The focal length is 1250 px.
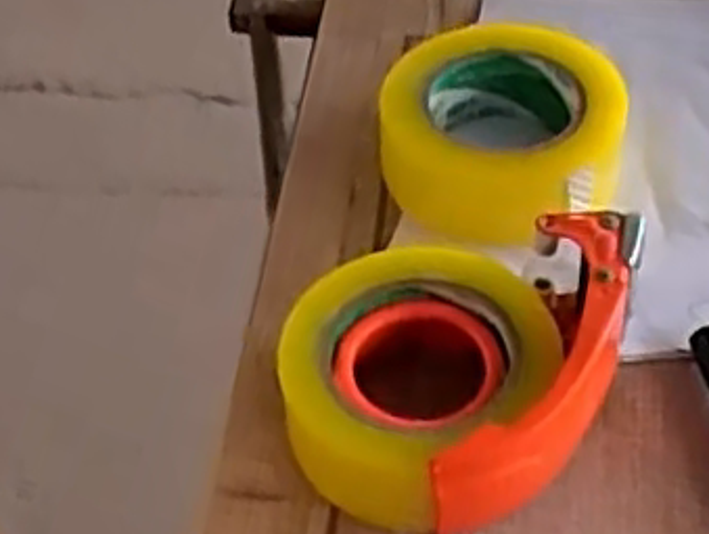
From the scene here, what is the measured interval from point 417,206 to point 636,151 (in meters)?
0.114

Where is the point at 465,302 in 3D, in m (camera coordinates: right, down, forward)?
(0.048, 0.015, 0.548)

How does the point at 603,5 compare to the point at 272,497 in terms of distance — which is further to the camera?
the point at 603,5

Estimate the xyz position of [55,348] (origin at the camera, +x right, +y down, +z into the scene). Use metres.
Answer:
(-0.489, 0.133, 2.044)

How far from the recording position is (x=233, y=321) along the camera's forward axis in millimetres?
1913

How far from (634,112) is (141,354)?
1458mm

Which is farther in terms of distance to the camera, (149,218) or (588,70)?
(149,218)

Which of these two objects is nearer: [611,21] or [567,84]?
[567,84]

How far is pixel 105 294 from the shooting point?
199.2cm

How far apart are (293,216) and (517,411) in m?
0.197

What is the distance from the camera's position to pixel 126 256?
1958 millimetres

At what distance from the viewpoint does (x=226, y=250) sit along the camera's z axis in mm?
1880

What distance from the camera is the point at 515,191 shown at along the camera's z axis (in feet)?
1.949

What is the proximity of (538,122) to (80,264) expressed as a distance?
1424mm

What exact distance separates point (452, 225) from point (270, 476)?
161mm

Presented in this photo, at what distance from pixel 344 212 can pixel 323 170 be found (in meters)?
0.025

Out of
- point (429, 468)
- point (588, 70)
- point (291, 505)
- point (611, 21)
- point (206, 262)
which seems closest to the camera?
point (429, 468)

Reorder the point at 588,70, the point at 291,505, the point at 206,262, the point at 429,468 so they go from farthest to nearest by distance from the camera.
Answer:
the point at 206,262, the point at 588,70, the point at 291,505, the point at 429,468

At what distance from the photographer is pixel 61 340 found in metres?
2.037

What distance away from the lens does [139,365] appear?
6.576 feet

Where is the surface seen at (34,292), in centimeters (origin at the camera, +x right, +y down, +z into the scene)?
(-52.2, 4.1, 202.9)

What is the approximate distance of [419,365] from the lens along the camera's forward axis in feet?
1.849

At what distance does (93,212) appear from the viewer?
1954 millimetres
